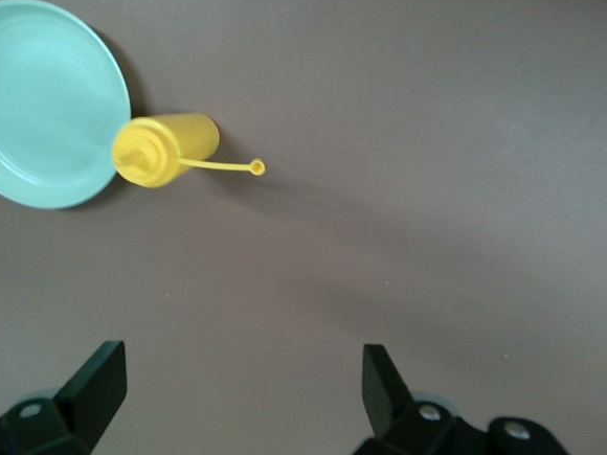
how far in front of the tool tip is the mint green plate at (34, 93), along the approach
about 10.5 inches

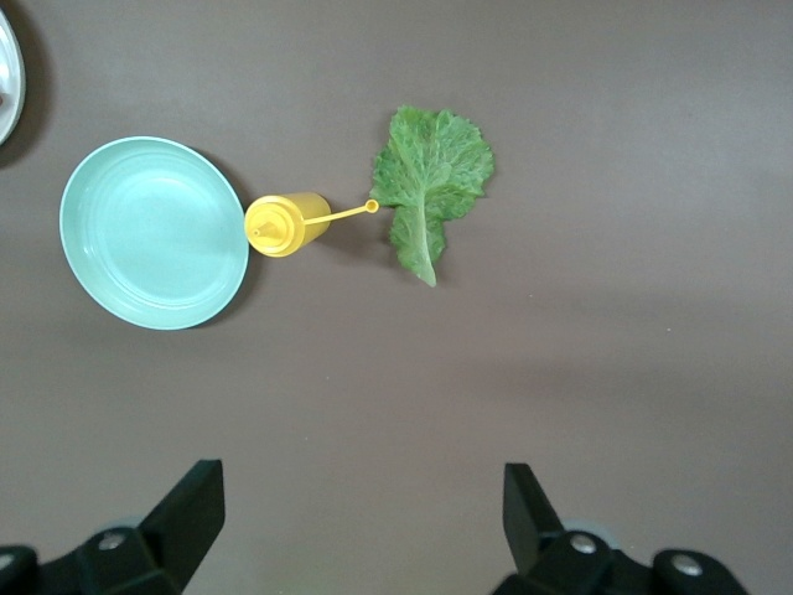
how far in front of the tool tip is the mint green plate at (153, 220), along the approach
about 14.1 inches

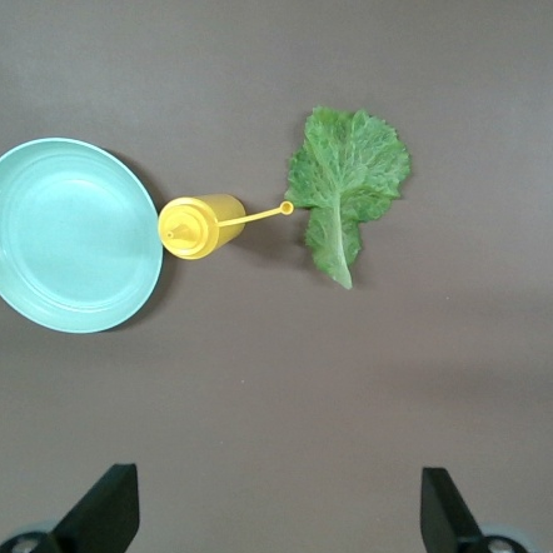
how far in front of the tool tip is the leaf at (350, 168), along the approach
about 12.8 inches

